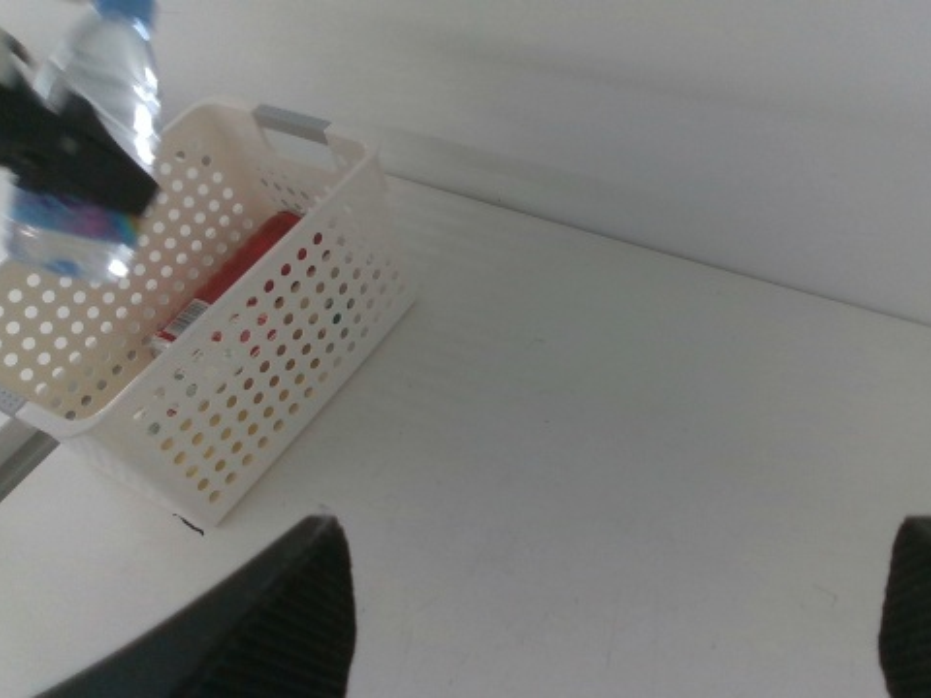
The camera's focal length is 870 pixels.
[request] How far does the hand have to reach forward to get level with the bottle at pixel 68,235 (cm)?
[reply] 32.2
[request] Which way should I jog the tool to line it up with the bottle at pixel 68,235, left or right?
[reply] left
